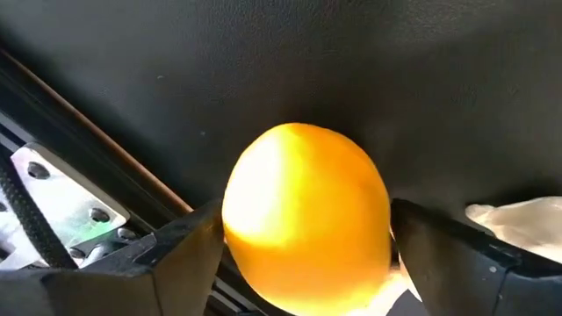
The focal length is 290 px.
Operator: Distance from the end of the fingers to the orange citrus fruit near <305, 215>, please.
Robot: 24 millimetres from the fingertips.
